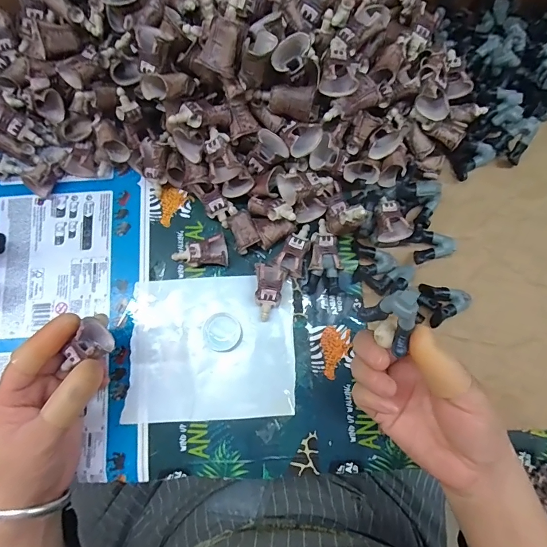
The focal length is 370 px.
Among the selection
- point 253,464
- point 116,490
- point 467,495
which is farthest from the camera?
point 116,490

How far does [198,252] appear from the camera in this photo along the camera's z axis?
12.80 inches

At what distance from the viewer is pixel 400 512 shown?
0.38 m

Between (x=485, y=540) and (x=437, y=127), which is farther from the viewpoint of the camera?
(x=437, y=127)

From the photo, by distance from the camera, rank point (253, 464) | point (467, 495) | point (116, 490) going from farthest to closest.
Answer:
1. point (116, 490)
2. point (253, 464)
3. point (467, 495)

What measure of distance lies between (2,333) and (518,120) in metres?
0.50

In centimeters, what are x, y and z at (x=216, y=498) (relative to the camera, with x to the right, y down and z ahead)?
(-5.5, 21.8, 35.8)

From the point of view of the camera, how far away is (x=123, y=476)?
306 millimetres

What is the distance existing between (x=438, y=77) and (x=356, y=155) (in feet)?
0.29

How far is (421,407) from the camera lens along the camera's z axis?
0.26 m

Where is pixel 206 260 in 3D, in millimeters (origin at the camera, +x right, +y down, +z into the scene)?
(-59, -11, 326)

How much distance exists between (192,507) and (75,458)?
130 mm

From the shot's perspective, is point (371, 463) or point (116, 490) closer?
point (371, 463)

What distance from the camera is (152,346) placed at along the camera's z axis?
32.5cm

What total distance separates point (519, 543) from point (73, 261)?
40.5 cm

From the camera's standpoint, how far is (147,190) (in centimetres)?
35.3

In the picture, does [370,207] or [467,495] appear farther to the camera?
[370,207]

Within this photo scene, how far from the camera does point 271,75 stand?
0.29 metres

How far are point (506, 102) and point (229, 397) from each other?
0.37 m

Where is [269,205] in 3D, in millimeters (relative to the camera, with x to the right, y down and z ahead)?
(-4, -59, 322)

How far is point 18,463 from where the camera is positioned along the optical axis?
0.25 metres

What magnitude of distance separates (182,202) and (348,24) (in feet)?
0.68

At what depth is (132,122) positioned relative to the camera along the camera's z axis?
329 millimetres
